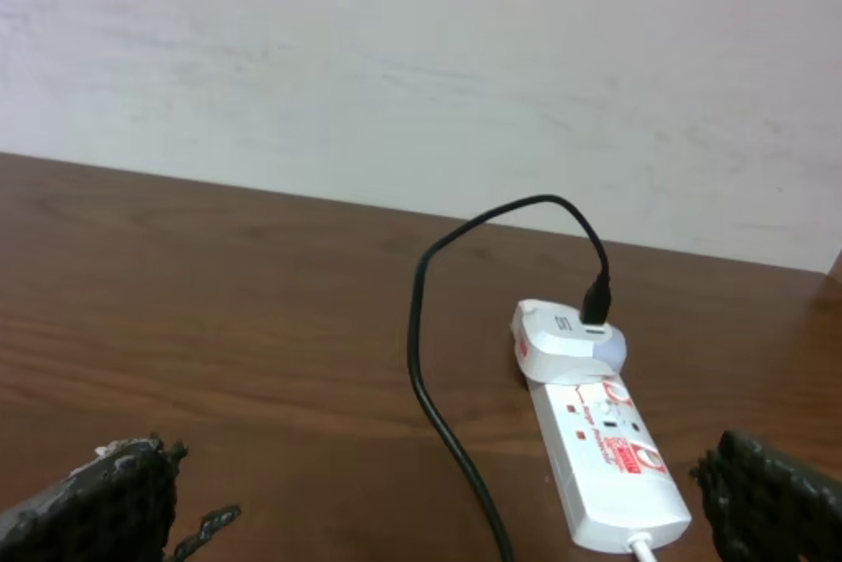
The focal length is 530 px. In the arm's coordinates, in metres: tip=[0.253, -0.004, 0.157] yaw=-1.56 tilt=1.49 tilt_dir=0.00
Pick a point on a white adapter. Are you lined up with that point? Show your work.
White adapter: pixel (572, 352)
Going straight down, the gripper lands: below the image
Offset right in the image: about 0.105 m
Offset up in the image: about 0.211 m
Image right, in the arm's axes = (cos(yaw), sin(yaw)) = (cos(-1.56), sin(-1.56)) = (0.011, -1.000)
Image up, in the arm's axes = (-sin(yaw), cos(yaw)) = (1.000, 0.011)
Move = offset right * image right + offset up * image up = 0.105 * (0.011, -1.000) + 0.211 * (1.000, 0.011) = (0.212, -0.103) m
New position = tip + move = (0.253, -0.004) + (0.212, -0.103) = (0.465, -0.107) m
Distance to move = sqrt(0.212^2 + (-0.103)^2) = 0.236 m
Lined up (within 0.02 m)? 0.236 >= 0.02, so no
